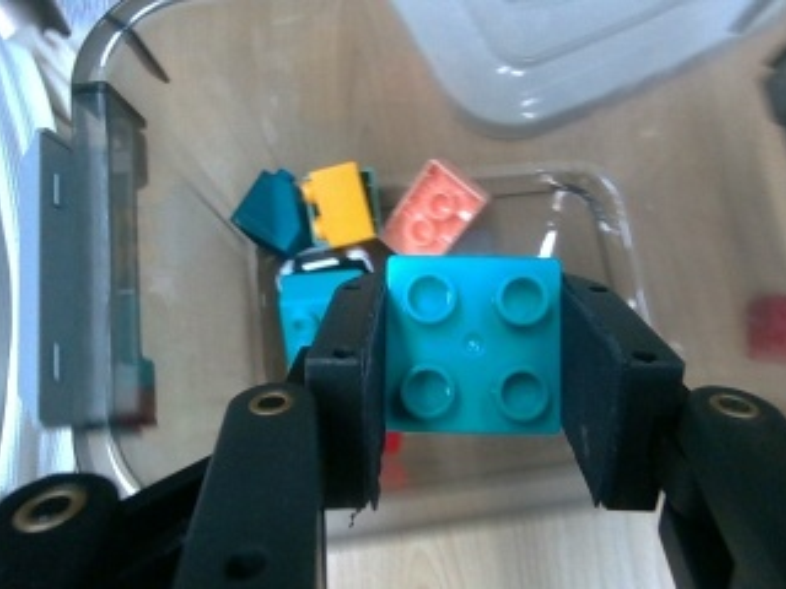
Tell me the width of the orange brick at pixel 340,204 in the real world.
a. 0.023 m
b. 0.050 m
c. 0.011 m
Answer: a.
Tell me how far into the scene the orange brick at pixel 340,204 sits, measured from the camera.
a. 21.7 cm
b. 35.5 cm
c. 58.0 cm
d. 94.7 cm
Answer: a.
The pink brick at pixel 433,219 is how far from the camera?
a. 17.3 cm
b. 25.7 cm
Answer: b.
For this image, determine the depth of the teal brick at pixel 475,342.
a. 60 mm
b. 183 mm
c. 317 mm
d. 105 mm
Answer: d.
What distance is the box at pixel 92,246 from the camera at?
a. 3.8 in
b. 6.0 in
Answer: b.
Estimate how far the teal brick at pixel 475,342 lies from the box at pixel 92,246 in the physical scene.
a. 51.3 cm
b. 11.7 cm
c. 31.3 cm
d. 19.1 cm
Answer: b.
